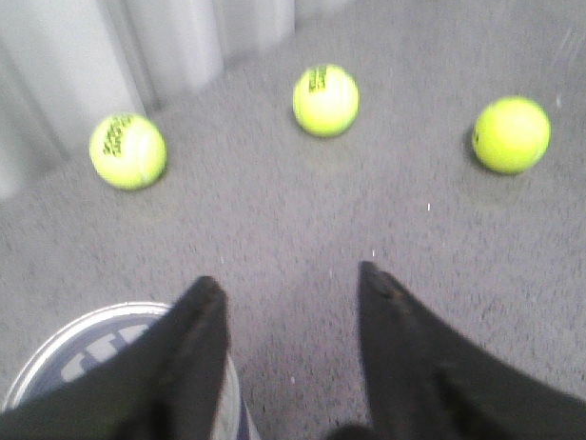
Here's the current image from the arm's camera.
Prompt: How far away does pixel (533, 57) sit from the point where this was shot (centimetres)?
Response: 55.5 cm

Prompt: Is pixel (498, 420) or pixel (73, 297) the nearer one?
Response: pixel (498, 420)

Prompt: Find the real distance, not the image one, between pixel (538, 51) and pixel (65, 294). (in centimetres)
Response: 58.1 cm

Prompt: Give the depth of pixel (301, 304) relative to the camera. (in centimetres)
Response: 38.9 cm

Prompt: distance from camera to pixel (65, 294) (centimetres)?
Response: 40.2 cm

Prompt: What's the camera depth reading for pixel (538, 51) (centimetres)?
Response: 56.2 cm

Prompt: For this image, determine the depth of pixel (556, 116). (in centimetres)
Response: 49.9 cm

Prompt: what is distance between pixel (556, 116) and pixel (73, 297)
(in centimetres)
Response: 50.8 cm

